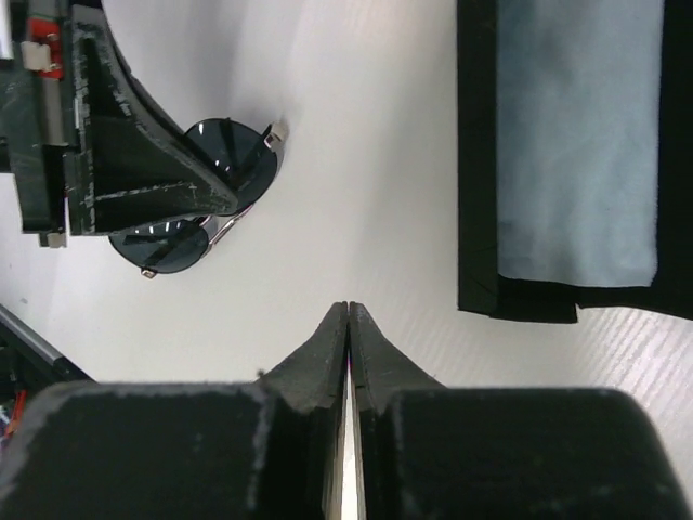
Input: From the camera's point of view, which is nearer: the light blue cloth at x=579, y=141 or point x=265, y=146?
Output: Should be the light blue cloth at x=579, y=141.
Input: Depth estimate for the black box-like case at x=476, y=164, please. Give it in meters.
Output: 0.189 m from the camera.
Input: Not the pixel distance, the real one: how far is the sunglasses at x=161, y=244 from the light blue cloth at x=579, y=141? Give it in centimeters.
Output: 24.8 cm
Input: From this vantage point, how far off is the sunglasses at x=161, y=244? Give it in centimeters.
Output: Roughly 28.0 cm.
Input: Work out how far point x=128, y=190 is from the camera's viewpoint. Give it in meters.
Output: About 0.207 m from the camera.
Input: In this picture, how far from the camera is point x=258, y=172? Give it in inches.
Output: It's about 10.4 in away.
